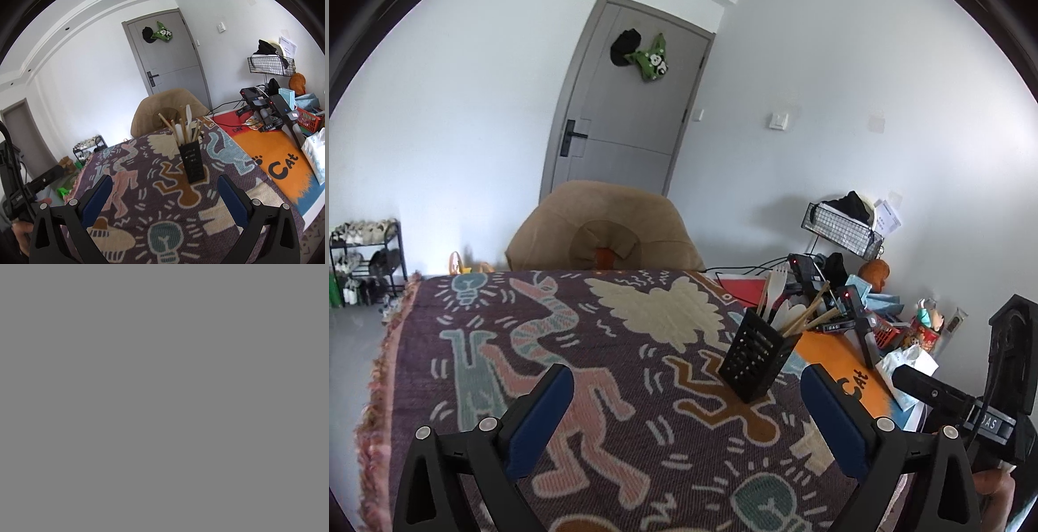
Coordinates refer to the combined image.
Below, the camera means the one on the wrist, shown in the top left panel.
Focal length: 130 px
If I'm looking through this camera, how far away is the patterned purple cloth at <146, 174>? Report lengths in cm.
It's roughly 39.7 cm from the lens.

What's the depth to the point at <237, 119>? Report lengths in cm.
About 51.3 cm from the camera.

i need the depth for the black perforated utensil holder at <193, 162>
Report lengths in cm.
Approximately 28.0 cm.

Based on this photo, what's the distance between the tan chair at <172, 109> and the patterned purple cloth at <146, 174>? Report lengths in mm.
Roughly 525 mm.

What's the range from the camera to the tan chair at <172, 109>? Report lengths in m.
It's roughly 0.805 m from the lens.

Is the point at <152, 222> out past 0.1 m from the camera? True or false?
True.

